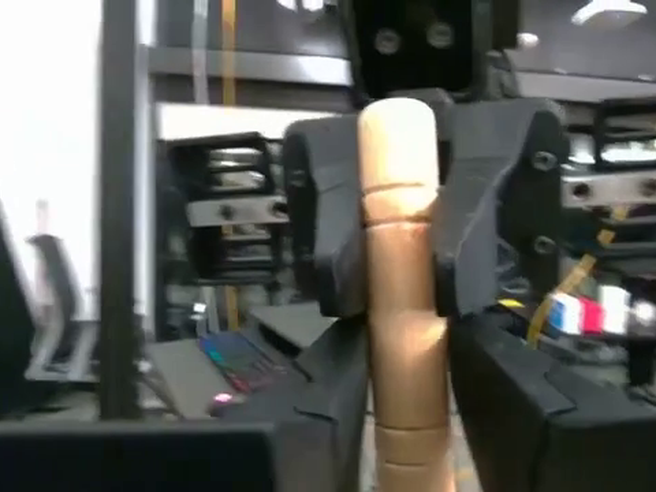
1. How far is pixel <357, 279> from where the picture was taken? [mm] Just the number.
97
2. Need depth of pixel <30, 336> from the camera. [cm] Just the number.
296.2
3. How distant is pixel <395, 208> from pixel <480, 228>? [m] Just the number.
0.020
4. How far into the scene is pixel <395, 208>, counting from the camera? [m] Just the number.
0.096
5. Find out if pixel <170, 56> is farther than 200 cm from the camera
Yes.
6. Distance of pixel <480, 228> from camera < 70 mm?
No.
